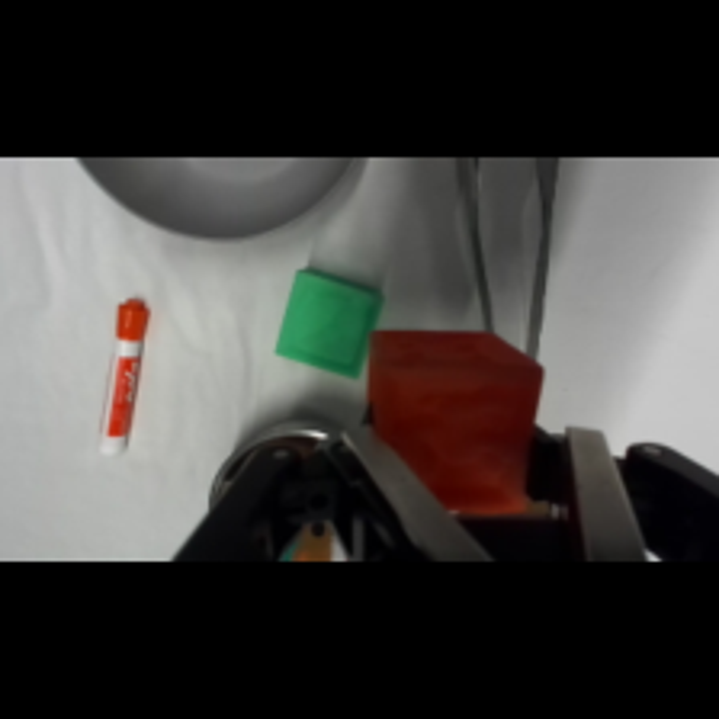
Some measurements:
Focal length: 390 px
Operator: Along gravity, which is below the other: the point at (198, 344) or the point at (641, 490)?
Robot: The point at (198, 344).
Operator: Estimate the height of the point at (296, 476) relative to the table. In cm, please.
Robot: 19.5 cm.
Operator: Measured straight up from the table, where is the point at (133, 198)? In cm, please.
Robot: 5.2 cm.
